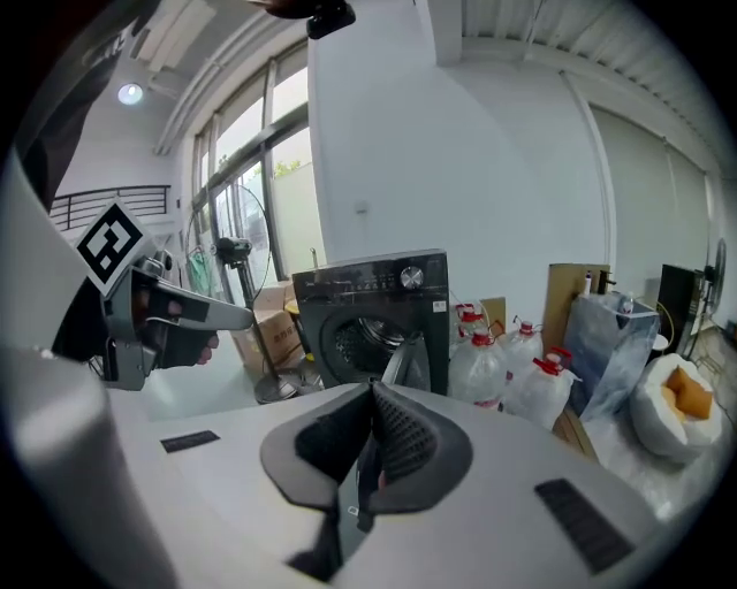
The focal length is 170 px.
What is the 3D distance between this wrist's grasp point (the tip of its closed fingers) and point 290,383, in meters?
1.346

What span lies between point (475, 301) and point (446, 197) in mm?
764

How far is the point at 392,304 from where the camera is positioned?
571mm

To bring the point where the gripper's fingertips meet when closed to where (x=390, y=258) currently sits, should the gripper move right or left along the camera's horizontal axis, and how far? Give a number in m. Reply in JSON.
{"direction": "right", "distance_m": 0.075}

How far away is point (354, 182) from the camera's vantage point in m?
1.279

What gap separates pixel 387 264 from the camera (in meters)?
0.542

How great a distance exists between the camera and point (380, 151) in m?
1.138

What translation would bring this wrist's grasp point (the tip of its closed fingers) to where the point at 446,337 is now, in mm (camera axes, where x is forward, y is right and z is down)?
(442, 260, 94)

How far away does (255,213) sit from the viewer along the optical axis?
212.5cm

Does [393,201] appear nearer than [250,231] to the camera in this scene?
Yes

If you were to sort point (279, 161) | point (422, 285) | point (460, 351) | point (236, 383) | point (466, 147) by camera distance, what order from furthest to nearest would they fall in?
1. point (279, 161)
2. point (236, 383)
3. point (466, 147)
4. point (460, 351)
5. point (422, 285)

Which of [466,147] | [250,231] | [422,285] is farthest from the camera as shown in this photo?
[250,231]

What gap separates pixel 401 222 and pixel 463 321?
832mm

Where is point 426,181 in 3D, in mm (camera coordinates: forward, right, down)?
(1102, 406, -819)

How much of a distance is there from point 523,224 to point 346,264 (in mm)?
1264

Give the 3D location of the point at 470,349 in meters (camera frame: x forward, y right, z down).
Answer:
(0.657, 0.420, 0.232)

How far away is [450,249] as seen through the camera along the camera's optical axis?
3.863 feet

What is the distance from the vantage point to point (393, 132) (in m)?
1.063

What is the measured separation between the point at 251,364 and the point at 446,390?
179.8 cm

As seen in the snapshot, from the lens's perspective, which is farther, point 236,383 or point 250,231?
point 250,231

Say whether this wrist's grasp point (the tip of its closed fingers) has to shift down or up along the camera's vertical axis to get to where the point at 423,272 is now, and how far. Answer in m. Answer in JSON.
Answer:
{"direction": "up", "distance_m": 0.119}

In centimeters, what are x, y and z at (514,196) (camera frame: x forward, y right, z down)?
(91.5, 100.2, -68.5)

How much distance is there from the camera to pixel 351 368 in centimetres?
81.8

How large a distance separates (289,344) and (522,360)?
1912mm

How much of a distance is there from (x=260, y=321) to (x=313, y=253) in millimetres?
894

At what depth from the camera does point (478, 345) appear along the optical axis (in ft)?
2.117

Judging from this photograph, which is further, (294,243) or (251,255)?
(251,255)
